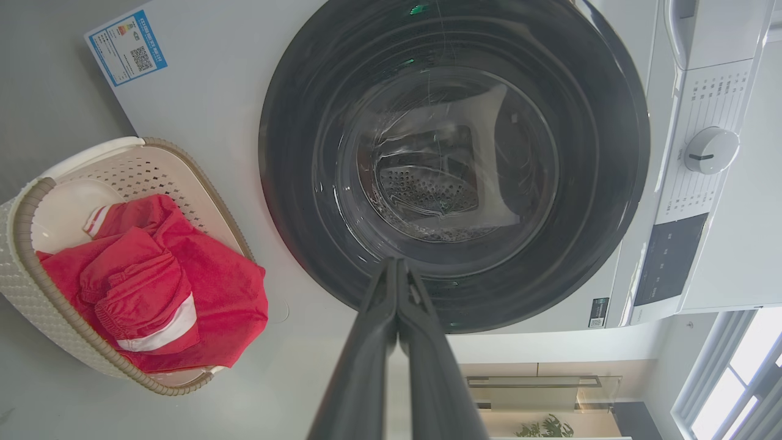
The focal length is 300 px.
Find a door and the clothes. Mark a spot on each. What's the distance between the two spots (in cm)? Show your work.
Door: at (294, 184), depth ≈ 35.2 cm
Clothes: at (184, 294), depth ≈ 37.6 cm
Difference across the image ≈ 20.2 cm
Depth difference = 37.6 − 35.2 = 2.4 cm
Distance = √(difference across the image² + depth difference²) = √(20.2² + 2.4²) = 20.3 cm
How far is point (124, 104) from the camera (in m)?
0.34
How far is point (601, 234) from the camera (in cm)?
33.2
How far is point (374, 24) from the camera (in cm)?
27.1
